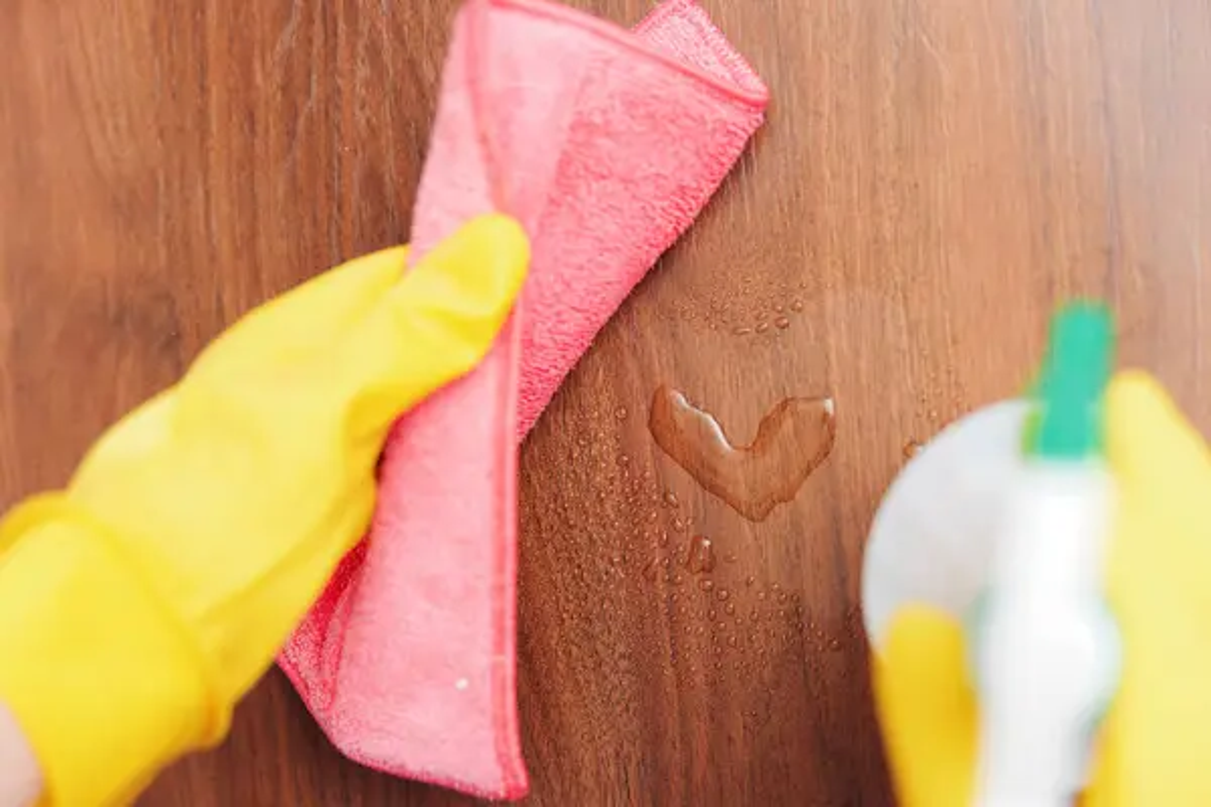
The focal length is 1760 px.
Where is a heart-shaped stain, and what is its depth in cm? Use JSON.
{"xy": [749, 463], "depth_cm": 56.1}
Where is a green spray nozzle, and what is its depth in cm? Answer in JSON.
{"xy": [1072, 384], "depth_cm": 41.6}
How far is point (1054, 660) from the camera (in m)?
0.425
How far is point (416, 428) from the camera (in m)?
0.528
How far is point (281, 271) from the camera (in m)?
0.577
